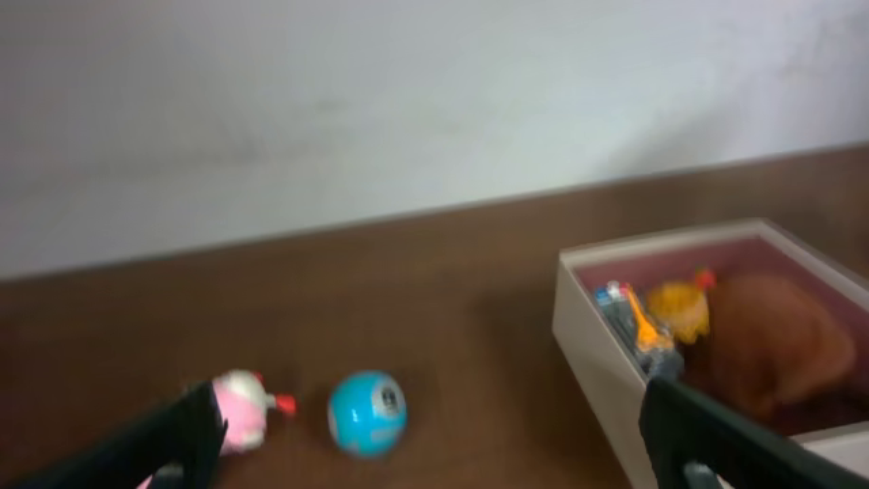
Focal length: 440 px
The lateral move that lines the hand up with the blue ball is 4.9 cm to the left.
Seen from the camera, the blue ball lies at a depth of 31.7 cm.
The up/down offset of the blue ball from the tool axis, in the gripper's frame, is 16.9 cm down.
